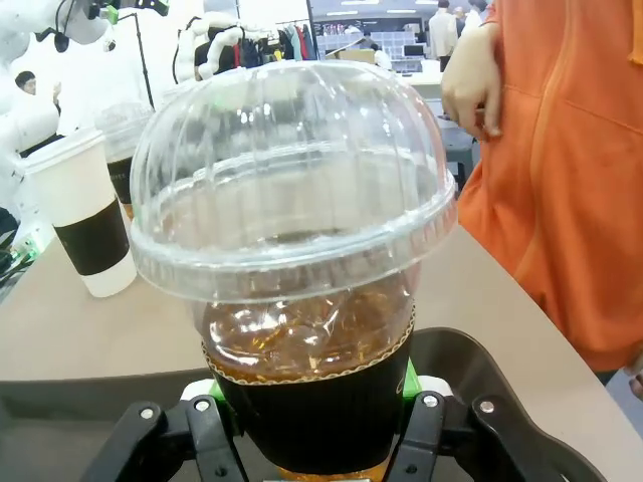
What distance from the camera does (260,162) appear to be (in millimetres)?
84

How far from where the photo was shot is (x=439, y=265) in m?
0.322

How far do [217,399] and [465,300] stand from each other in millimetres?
226

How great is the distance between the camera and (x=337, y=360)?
0.094 m

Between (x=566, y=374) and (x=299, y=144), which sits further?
(x=566, y=374)

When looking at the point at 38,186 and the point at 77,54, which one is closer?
the point at 38,186

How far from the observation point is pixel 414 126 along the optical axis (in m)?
0.090

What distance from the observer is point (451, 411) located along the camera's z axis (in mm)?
100

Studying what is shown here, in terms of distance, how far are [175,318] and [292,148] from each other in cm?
26.1

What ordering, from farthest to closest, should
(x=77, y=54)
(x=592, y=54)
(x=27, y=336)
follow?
(x=77, y=54)
(x=27, y=336)
(x=592, y=54)

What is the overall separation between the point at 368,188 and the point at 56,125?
96.1cm

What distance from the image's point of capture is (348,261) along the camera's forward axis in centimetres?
8.4

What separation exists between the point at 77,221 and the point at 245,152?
0.294 meters

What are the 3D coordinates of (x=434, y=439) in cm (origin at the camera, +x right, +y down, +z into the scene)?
(2.9, 5.0, 8.4)

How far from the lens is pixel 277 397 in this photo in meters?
0.095

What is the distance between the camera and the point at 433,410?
3.78 inches

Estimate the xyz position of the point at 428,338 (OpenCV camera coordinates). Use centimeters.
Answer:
(6.4, 5.3, 21.2)

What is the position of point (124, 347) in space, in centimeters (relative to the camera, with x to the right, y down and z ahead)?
(-16.8, 8.2, 26.9)

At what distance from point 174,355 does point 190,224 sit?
21.0 cm

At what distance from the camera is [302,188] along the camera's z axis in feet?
0.276

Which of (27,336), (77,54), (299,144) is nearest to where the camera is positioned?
(299,144)

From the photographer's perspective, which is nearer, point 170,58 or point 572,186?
point 572,186
